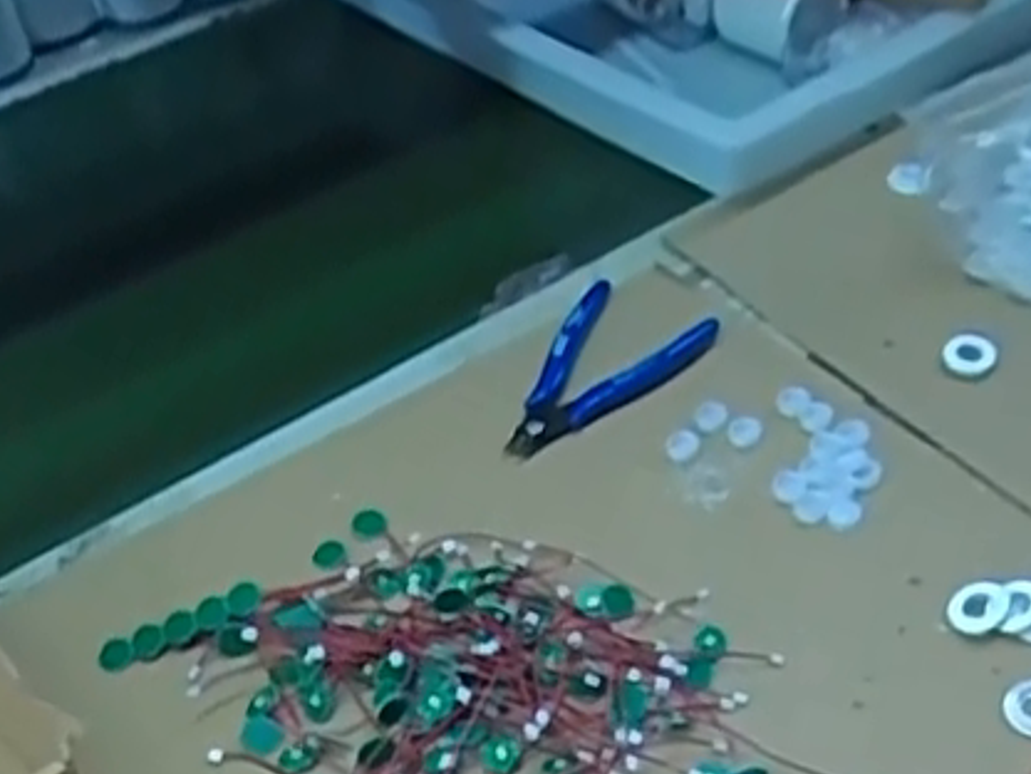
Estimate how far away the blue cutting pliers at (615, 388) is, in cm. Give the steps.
Edges: (508, 452), (716, 319)
True span across the view ≈ 11.4 cm
Span in the image = √((716 − 508)² + (452 − 319)²) = 247 px
Focal length ≈ 1410 px
Distance from the camera = focal length × true span / span in the image = 1410 × 11.4 / 247 = 65.1 cm
